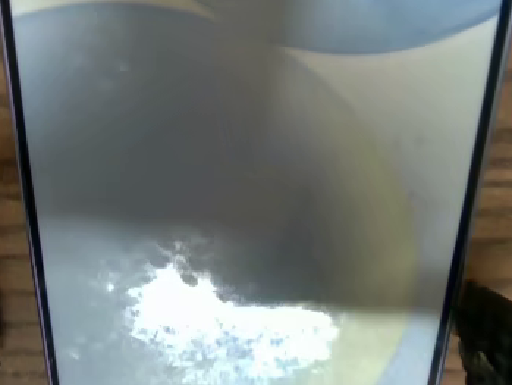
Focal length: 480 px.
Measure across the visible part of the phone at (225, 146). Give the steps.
Real span ≈ 7.7 cm
Edge pixels: (16, 146), (484, 146)
Apparent span = 484 - 16 = 468 px
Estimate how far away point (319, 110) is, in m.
0.076
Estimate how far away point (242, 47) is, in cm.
7.2
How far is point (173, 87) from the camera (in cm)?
7.4
